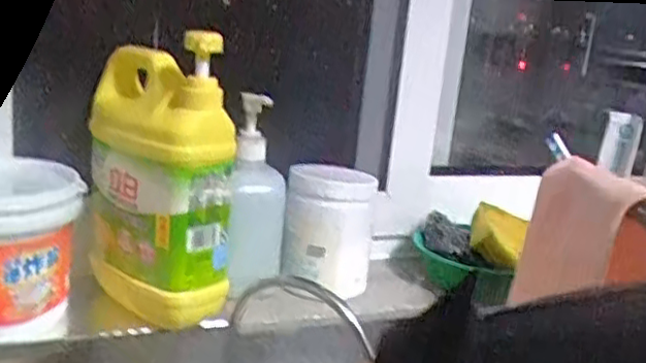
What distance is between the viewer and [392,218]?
2.598ft

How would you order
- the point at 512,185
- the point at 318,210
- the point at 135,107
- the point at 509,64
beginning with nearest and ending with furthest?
the point at 135,107, the point at 318,210, the point at 512,185, the point at 509,64

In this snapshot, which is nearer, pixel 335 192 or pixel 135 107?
pixel 135 107

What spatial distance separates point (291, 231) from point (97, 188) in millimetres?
182

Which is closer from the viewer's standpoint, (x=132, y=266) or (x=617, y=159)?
(x=132, y=266)

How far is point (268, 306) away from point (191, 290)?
8.7 cm

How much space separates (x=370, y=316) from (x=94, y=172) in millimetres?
295

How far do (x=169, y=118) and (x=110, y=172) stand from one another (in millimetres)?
82

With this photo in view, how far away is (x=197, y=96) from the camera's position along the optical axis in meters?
0.540

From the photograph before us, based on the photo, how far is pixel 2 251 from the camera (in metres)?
0.517

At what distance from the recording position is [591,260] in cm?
54.0

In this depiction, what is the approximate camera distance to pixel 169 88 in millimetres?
554

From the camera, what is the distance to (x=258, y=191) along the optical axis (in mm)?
652

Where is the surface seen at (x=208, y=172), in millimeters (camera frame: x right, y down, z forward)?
(-91, -7, 546)

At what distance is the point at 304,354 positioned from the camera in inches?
25.10

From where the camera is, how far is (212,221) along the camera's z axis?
562 millimetres

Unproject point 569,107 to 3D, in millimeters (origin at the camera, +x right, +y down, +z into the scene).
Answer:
(453, -136, 1263)

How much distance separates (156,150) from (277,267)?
0.608ft

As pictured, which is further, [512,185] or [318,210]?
[512,185]

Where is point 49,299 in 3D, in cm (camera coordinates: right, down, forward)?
(-22.2, 9.6, 55.5)

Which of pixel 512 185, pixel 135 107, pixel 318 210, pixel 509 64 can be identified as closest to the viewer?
pixel 135 107

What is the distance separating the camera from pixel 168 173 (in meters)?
0.532

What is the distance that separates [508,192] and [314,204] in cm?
34.1
